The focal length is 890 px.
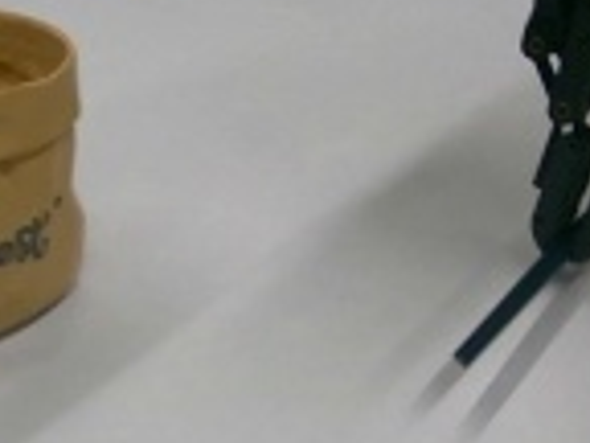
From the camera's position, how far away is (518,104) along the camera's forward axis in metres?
0.45

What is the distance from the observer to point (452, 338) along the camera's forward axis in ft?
0.91

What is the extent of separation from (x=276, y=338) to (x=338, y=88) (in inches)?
8.03

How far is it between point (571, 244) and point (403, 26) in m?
0.27

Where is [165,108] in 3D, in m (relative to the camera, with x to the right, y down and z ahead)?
(-0.059, -0.051, 0.402)

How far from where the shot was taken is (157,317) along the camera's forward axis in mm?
269

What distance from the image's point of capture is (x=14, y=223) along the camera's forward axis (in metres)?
0.23

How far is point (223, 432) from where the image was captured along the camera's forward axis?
23.2cm

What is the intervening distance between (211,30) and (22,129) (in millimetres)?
287

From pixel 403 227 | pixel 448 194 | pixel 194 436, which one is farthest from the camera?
pixel 448 194

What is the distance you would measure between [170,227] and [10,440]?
11.3 cm

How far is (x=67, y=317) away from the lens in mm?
264

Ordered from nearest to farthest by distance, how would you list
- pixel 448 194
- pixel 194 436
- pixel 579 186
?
pixel 194 436
pixel 579 186
pixel 448 194

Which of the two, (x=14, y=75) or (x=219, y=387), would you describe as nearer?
(x=219, y=387)

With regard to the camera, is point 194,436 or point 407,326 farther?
point 407,326

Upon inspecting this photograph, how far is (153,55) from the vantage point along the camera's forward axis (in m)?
0.46

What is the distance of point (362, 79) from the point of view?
1.502ft

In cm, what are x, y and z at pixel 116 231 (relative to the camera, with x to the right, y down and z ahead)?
(-6.3, 0.4, 30.9)

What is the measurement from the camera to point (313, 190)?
35.0cm

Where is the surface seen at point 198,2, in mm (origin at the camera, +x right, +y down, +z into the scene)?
(-60, -134, 540)

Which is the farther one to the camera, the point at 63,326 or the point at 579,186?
the point at 579,186

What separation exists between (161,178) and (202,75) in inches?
4.35

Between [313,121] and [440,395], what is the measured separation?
18.2 centimetres
